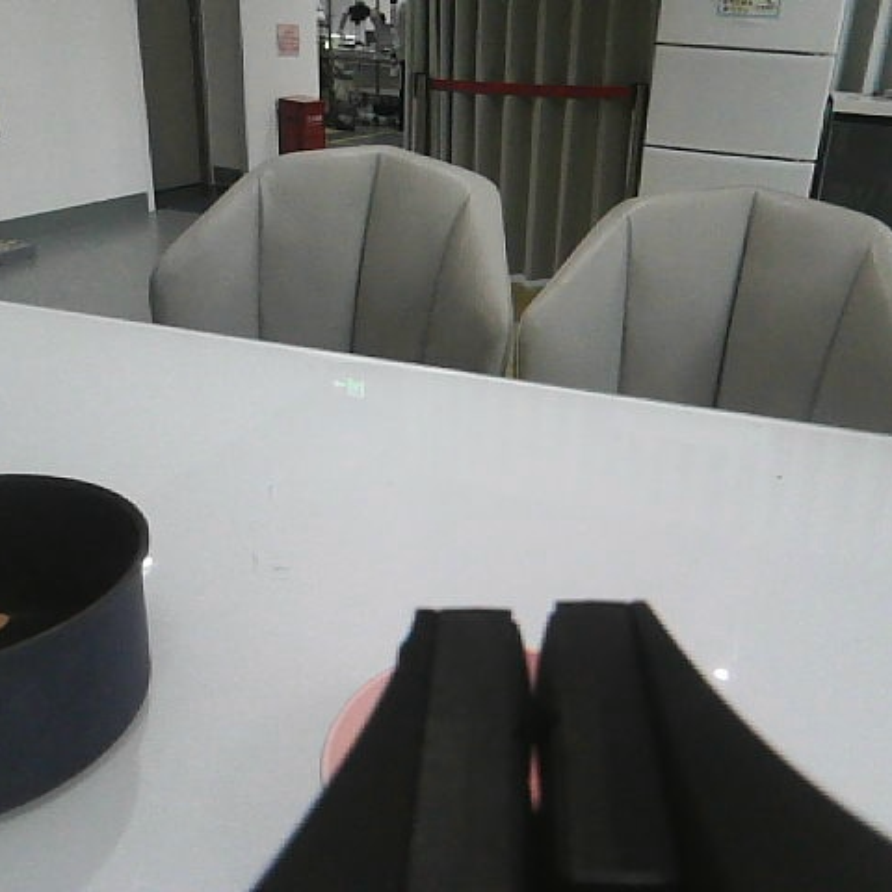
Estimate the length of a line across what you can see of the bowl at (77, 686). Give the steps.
Physical size ≈ 16.4 cm
Opposite edges: (36, 476), (36, 796)
Apparent size = 796 - 476 = 320 px
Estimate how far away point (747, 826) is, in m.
0.073
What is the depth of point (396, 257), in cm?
122.7
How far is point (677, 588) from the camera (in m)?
0.592
